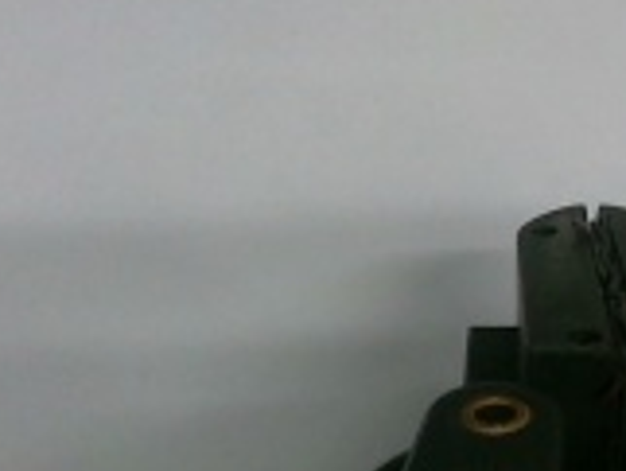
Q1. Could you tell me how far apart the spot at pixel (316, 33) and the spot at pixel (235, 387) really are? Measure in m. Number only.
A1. 0.067

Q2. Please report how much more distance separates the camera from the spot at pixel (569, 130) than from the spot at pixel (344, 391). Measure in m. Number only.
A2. 0.024

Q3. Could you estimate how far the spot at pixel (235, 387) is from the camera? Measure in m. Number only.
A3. 0.115

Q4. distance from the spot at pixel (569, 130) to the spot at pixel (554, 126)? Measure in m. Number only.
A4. 0.003

